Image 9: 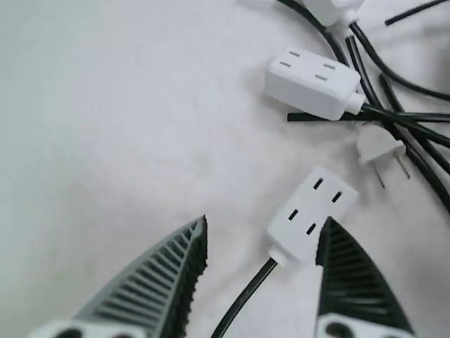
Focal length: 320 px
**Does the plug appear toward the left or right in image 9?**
Right.

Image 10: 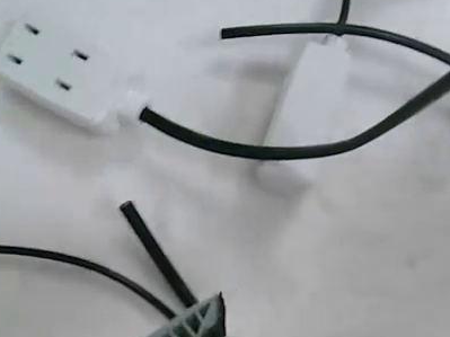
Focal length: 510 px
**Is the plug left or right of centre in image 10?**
Left.

